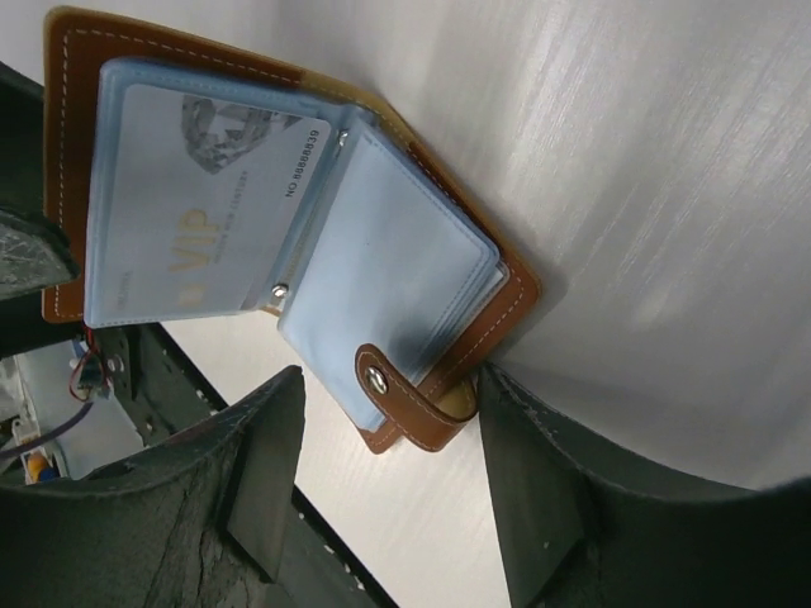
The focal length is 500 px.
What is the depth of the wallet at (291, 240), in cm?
12.6
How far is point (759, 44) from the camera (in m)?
0.09
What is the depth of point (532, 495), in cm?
9.2
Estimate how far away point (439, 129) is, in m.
0.14
